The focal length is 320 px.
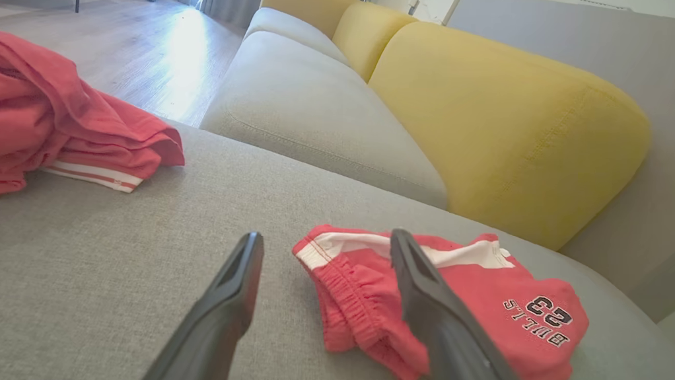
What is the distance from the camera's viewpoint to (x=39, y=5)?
155.4 centimetres

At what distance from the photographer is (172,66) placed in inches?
64.21

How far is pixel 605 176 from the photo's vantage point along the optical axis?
0.705 metres

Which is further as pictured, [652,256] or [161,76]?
[161,76]

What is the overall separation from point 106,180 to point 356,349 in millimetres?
233

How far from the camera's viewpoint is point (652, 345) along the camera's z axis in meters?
0.442

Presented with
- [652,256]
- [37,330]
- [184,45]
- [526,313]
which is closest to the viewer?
[37,330]

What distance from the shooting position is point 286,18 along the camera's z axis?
220.5cm

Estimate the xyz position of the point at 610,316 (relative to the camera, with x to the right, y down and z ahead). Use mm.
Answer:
(399, 184, 459)

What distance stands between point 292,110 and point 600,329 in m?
0.612

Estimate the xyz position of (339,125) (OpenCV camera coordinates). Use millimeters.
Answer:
(4, -137, 709)

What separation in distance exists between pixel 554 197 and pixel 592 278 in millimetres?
193

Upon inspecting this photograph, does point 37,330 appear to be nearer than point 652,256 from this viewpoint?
Yes

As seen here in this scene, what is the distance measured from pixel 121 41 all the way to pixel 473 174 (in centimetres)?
180.9

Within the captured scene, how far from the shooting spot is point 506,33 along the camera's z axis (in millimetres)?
1337

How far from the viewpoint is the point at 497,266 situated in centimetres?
37.6

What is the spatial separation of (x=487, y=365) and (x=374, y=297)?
148 millimetres

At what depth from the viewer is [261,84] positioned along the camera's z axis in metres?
0.733

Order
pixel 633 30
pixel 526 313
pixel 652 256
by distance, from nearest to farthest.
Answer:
1. pixel 526 313
2. pixel 652 256
3. pixel 633 30

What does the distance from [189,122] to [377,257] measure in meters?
1.169

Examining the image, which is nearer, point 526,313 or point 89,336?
point 89,336

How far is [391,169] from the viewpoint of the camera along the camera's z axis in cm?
69.6

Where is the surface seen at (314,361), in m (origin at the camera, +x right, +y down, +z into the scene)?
(-0.015, 0.111, 0.201)
